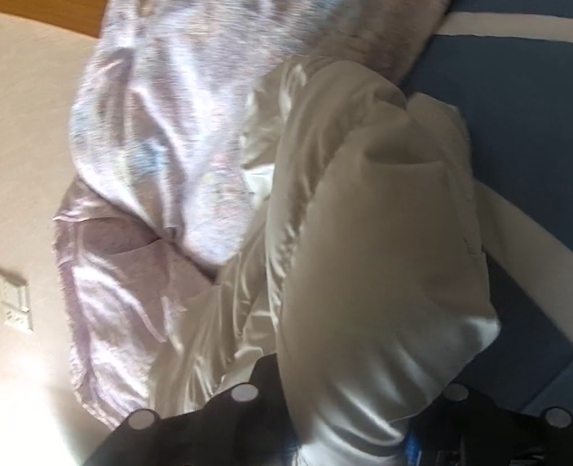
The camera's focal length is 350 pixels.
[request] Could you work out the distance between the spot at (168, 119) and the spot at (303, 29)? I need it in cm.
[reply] About 16.8 cm.
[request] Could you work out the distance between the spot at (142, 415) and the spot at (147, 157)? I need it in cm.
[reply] About 33.6 cm.
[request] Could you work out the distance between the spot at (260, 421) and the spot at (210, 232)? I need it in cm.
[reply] About 31.8 cm.
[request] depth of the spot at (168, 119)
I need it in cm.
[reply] The depth is 33.6 cm.
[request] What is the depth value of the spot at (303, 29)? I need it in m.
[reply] The camera is 0.246 m from the spot at (303, 29).
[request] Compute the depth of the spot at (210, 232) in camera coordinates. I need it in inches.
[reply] Depth: 15.0 in.
